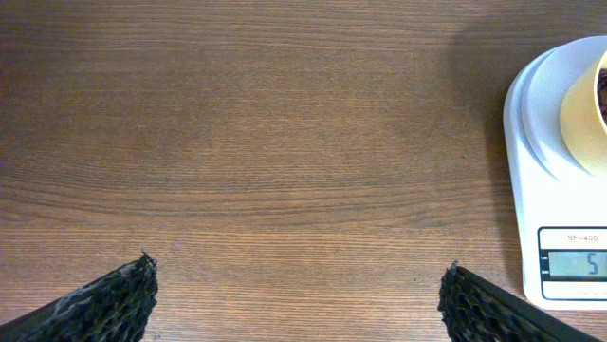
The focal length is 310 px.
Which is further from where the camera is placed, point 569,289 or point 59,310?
point 569,289

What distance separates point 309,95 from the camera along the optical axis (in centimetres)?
29.0

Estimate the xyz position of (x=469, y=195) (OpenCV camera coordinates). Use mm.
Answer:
(143, 20, 267)

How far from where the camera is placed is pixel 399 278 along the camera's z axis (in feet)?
0.83

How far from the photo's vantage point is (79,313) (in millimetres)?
64

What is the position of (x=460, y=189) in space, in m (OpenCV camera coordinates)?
(0.136, 0.015, 0.268)

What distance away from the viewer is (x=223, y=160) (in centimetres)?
27.7

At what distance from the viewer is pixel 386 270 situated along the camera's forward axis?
9.99 inches

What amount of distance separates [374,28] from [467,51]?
0.09 metres

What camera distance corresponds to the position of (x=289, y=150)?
278 mm

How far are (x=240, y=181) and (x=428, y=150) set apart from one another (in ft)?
0.56

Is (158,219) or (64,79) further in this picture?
(64,79)

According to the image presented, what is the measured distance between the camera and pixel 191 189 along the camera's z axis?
27.1 cm

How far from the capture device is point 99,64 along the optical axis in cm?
30.1

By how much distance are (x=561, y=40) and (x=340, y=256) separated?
303mm

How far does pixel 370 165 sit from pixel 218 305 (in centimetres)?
17.3

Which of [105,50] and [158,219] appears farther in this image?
[105,50]

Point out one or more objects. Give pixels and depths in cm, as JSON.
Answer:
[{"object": "scale", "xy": [560, 190], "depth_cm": 24.2}]
